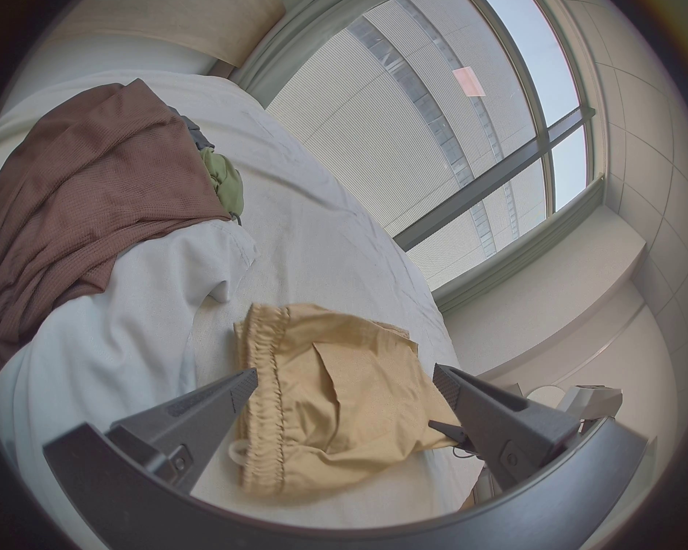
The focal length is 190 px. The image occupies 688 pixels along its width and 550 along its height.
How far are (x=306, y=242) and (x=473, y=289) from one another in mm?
1993

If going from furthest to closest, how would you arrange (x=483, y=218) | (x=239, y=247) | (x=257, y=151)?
(x=483, y=218)
(x=257, y=151)
(x=239, y=247)

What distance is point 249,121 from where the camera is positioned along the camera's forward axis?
18.87 inches

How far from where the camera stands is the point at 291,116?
0.85 meters

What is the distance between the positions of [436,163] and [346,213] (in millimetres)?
946

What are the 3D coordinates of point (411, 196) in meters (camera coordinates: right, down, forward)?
(0.501, -0.582, 1.302)

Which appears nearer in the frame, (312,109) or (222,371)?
(222,371)

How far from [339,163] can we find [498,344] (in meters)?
2.15

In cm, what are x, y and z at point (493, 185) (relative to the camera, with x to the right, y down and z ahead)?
(113.2, -67.7, 112.0)

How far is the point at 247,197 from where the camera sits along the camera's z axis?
299 mm

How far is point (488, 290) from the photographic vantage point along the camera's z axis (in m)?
1.75

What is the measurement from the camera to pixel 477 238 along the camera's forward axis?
60.34 inches

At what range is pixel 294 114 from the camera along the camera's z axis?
2.777 ft

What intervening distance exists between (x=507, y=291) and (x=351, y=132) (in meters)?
2.08

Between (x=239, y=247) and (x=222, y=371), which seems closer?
(x=222, y=371)

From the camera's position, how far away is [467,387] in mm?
64

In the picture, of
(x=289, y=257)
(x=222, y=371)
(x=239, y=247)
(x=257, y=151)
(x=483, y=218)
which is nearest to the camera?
(x=222, y=371)

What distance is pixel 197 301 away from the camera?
0.431 feet

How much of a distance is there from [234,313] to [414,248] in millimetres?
1579

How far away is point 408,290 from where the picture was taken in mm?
842

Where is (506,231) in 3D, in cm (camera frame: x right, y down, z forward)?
(159.6, -43.0, 148.7)

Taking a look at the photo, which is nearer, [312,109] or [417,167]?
[312,109]

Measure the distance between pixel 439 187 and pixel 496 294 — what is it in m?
1.33
